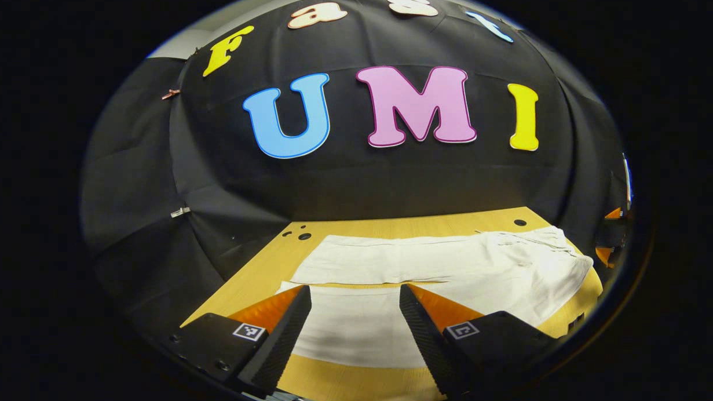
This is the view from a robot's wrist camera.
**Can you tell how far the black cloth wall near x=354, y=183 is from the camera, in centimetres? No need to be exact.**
63 cm

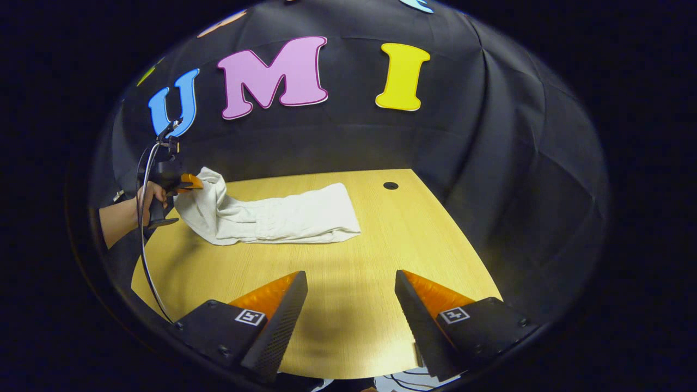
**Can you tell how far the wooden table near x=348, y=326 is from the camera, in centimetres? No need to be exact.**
23 cm

